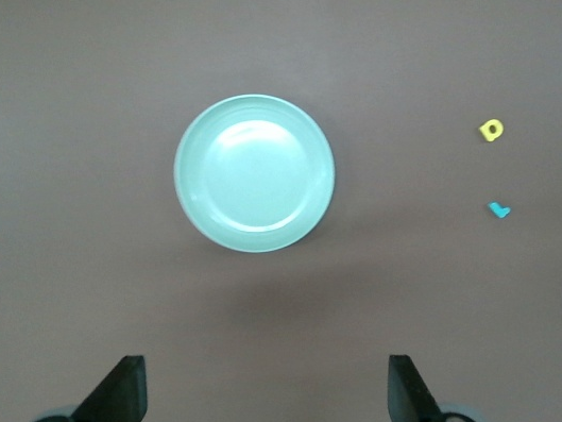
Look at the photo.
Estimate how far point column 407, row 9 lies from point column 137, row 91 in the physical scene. Roughly 35.6 cm.
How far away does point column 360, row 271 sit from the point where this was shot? I'd say 55.6 cm.
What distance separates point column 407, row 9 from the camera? I'd say 50.6 cm.
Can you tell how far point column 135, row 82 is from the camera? It's roughly 52.5 cm from the lens.
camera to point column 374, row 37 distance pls It's about 51.2 cm away.
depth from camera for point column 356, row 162 About 53.6 cm.
